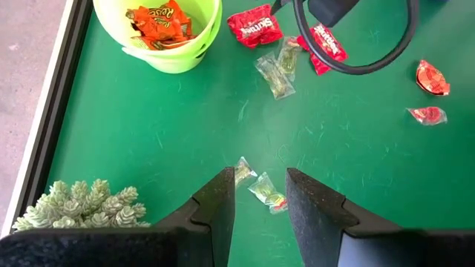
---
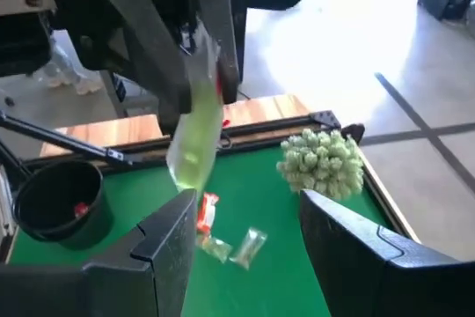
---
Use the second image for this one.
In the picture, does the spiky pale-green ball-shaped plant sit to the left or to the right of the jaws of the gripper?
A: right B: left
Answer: A: right
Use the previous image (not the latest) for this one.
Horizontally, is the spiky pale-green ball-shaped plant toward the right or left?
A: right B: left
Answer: B: left
